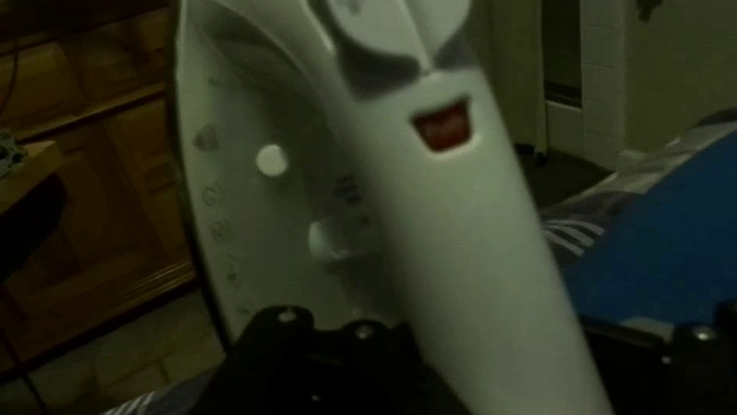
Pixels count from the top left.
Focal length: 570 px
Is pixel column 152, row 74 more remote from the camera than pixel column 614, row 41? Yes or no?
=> No.
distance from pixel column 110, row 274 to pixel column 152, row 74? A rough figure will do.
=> 526 mm.
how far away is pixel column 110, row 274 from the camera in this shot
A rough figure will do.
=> 1491 mm.
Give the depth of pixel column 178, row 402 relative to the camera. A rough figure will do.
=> 309 mm.
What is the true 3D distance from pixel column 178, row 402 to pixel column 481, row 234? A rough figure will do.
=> 254 mm.
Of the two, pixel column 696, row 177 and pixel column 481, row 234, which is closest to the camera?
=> Pixel column 481, row 234.
